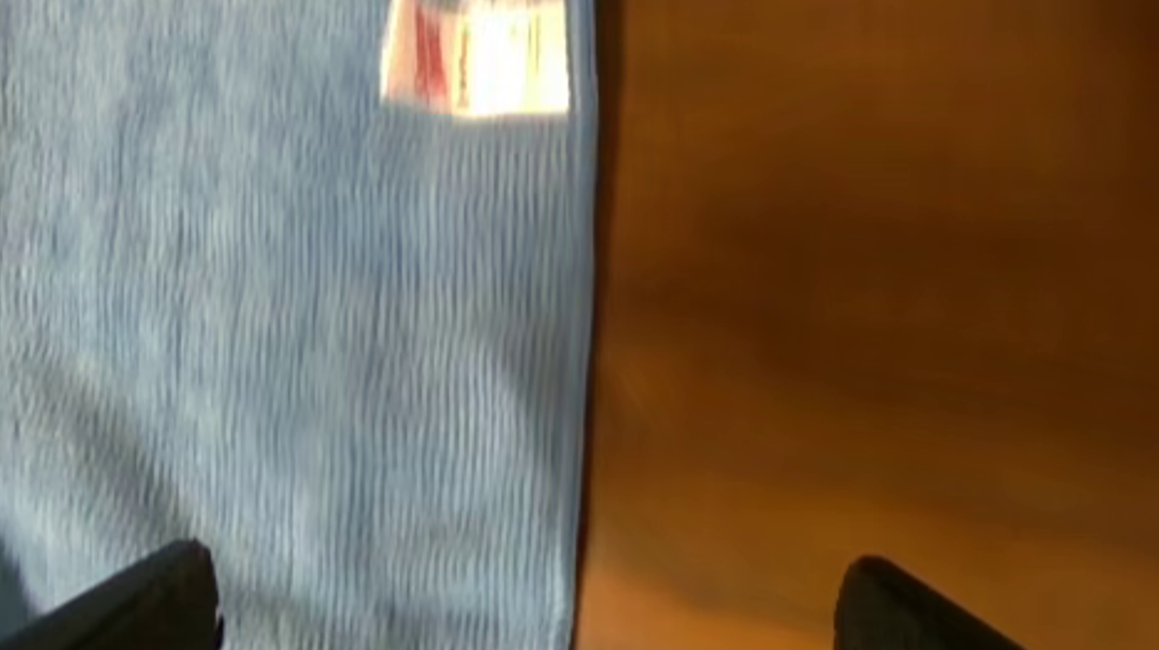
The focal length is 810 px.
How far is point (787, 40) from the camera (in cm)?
14.9
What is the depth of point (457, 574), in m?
0.153
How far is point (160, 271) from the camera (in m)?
0.165
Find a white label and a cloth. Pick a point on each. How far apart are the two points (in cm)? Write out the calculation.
White label: pixel (472, 50), depth ≈ 15.8 cm
Cloth: pixel (165, 293), depth ≈ 16.4 cm
Offset across the image ≈ 7.9 cm
Depth offset = 16.4 - 15.8 = 0.6 cm
Total distance = √(offset across the image² + depth offset²) = √(7.9² + 0.6²) = 7.9 cm
